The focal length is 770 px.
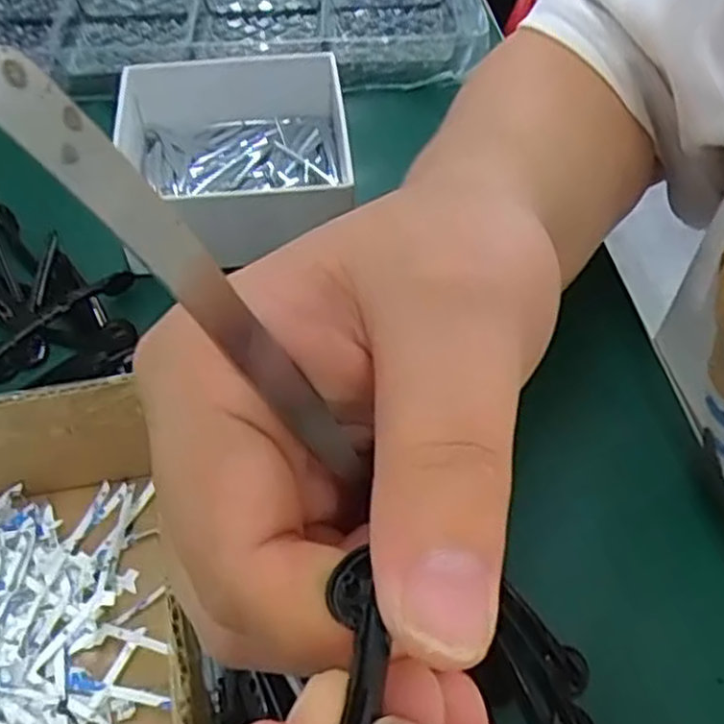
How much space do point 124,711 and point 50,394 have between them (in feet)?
0.333

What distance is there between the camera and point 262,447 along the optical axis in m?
0.120

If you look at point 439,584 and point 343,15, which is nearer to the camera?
point 439,584

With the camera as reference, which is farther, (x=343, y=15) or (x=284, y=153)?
(x=343, y=15)

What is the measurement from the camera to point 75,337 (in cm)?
32.9

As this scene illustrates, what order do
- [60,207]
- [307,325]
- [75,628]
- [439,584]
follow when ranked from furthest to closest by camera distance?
1. [60,207]
2. [75,628]
3. [307,325]
4. [439,584]

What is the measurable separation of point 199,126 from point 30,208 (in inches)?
6.19

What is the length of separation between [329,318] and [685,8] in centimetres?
19.8

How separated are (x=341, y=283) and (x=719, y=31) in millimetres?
190

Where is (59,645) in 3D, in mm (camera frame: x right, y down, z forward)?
(-96, 90, 244)

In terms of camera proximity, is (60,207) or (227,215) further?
(60,207)

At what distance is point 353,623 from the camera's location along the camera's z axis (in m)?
0.107

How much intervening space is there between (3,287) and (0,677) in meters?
0.176

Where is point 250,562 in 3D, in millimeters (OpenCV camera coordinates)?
(-16, 29, 111)

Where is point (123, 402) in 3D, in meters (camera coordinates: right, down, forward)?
(-0.078, 0.013, 0.251)

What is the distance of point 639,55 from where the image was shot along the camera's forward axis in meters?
0.270

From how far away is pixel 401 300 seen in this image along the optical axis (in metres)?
0.118

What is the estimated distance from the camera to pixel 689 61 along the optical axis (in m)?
0.257

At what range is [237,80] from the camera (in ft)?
1.258

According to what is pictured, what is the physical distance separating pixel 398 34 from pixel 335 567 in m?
0.373

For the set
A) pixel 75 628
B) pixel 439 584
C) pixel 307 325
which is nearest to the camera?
pixel 439 584

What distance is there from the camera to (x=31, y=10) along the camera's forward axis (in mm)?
441

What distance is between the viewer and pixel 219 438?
0.119 meters
